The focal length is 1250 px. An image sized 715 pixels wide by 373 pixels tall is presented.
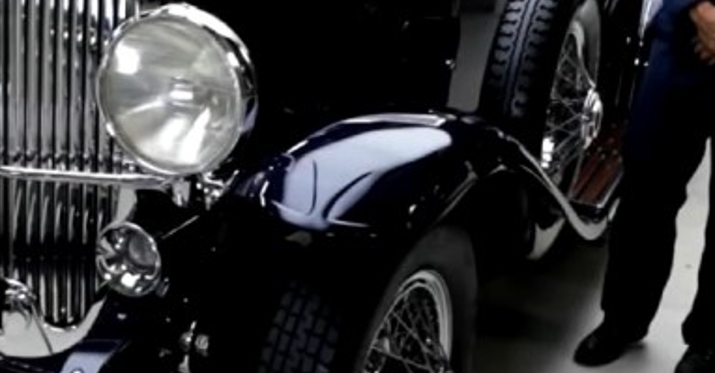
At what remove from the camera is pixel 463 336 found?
2.38 meters

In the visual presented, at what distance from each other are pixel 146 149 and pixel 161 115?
6cm

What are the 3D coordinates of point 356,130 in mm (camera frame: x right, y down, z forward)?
(-3, -97, 2154)

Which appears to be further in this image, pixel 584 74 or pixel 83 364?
pixel 584 74

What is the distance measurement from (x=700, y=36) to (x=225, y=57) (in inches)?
52.3

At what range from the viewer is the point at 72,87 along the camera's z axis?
7.08 ft

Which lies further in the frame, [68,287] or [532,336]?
[532,336]

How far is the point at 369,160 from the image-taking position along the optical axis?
2.05m

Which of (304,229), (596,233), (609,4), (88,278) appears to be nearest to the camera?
(304,229)

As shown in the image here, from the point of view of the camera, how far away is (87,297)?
89.0 inches

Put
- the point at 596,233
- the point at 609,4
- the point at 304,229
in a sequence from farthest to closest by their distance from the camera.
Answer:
the point at 609,4 > the point at 596,233 > the point at 304,229

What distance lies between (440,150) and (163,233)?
1.67 feet

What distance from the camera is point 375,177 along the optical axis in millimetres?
2010

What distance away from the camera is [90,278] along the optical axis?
2.25 metres

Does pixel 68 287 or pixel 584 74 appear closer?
pixel 68 287

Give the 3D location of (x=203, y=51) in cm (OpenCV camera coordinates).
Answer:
(-25, -22, 197)

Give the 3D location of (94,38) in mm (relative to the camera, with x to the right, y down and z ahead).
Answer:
(-457, -257, 2131)

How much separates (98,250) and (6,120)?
328mm

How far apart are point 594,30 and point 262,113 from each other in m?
1.57

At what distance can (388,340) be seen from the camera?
218 cm

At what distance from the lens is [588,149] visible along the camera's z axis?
3.89 meters

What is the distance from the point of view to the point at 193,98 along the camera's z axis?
2003 millimetres

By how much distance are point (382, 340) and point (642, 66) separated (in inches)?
102
